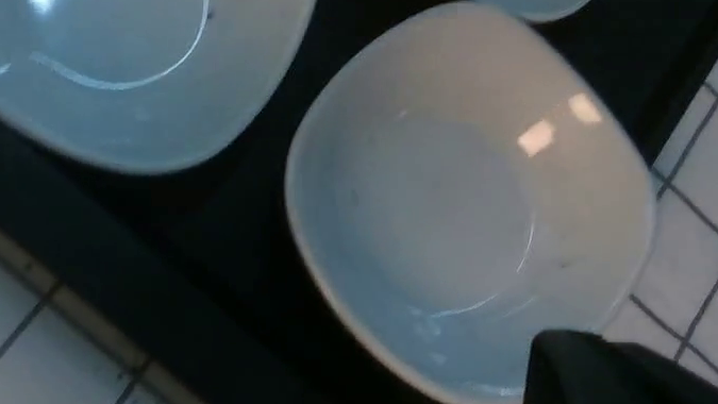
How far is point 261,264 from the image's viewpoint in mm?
338

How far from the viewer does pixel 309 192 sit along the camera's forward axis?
323 millimetres

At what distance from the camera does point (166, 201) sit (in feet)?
1.076

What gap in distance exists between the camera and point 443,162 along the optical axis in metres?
0.367

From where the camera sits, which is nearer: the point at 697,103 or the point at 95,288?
the point at 95,288

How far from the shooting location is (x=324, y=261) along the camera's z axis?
31.9cm

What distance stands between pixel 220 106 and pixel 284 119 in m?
0.034

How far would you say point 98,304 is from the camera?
29.0 centimetres

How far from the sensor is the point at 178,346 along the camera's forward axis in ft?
0.976

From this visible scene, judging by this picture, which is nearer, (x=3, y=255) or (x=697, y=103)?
(x=3, y=255)

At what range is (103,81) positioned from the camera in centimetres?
32.1

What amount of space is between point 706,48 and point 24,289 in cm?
29.4

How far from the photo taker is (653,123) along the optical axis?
406 millimetres

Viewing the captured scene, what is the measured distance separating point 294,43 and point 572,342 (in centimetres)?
22.6

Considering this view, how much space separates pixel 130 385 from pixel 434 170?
0.136 metres

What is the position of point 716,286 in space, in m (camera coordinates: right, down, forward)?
(0.142, 0.033, 0.411)

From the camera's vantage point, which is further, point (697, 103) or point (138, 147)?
point (697, 103)

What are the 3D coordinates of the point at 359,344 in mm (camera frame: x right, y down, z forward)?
(0, 50, 344)

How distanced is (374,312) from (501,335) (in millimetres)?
51

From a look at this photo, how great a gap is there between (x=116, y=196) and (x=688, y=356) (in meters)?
0.234

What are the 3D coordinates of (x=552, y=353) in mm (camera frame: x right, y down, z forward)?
(22, 17, 113)
